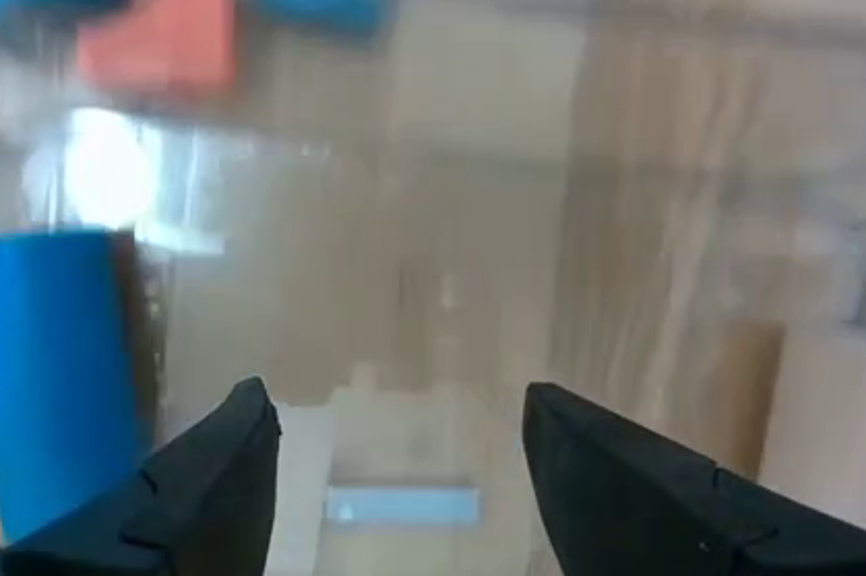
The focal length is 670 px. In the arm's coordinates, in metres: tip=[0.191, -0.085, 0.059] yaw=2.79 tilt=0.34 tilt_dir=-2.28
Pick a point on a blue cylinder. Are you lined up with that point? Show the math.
Blue cylinder: pixel (32, 281)
Spot straight below the gripper: (352, 371)
Offset right in the picture ≈ -0.068 m
Offset up in the picture ≈ 0.023 m
Picture right, in the arm's axes = (cos(yaw), sin(yaw)) = (cos(2.79), sin(2.79)) = (-0.939, 0.344)
Picture up, in the arm's axes = (-sin(yaw), cos(yaw)) = (-0.344, -0.939)
Move = offset right · picture right + offset up · picture up = -0.068 · (-0.939, 0.344) + 0.023 · (-0.344, -0.939) = (0.056, -0.045) m
Target = tip + move = (0.191, -0.085) + (0.056, -0.045) = (0.247, -0.130) m
Distance to move = √(0.056² + (-0.045)²) = 0.072 m
Lined up (within 0.02 m)? 0.072 ≥ 0.02, so no
